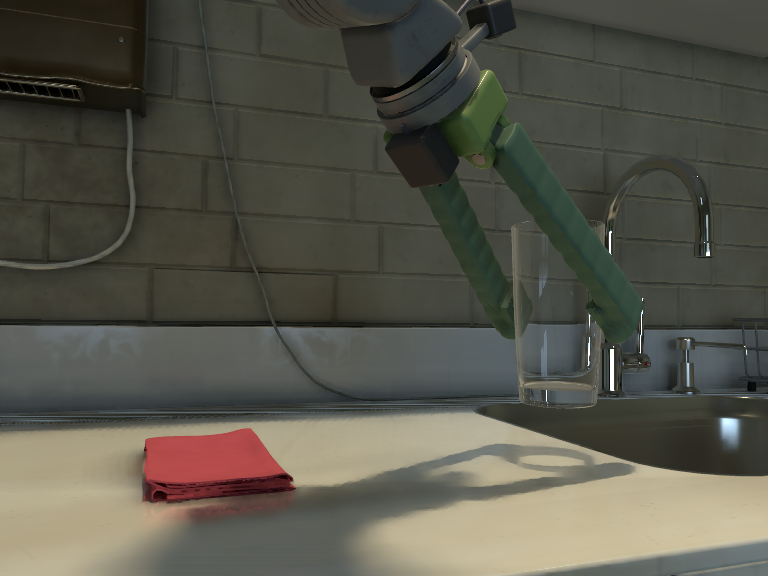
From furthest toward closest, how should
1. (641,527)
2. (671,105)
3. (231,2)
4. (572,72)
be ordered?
1. (671,105)
2. (572,72)
3. (231,2)
4. (641,527)

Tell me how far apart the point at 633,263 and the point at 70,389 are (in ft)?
2.905

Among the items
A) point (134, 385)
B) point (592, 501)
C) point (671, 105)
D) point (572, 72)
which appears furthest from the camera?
point (671, 105)

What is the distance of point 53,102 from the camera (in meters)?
0.797

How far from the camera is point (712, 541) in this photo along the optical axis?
353 millimetres

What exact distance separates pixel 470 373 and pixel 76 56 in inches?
26.00

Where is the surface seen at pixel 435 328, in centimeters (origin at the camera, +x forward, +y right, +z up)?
(95.2, 7.6, -6.0)

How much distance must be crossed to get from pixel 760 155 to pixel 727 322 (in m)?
0.326

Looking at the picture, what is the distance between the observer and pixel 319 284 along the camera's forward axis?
2.996 feet

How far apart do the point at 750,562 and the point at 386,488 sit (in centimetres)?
22.3

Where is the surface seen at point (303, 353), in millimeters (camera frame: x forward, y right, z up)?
(883, -111, -90)

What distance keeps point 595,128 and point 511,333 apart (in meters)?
0.658

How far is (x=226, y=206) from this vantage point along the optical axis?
0.874 m

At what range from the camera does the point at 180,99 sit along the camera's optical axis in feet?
2.821

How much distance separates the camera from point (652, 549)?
339mm

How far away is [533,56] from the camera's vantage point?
41.29 inches

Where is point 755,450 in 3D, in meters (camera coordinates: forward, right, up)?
(0.987, 0.570, -0.250)

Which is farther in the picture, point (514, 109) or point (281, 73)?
point (514, 109)

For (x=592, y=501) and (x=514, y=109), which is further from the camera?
(x=514, y=109)

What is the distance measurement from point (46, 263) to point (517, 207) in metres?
0.681

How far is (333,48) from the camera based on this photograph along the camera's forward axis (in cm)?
93.3

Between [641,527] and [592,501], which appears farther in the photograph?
[592,501]

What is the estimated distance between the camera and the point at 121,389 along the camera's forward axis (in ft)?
2.636
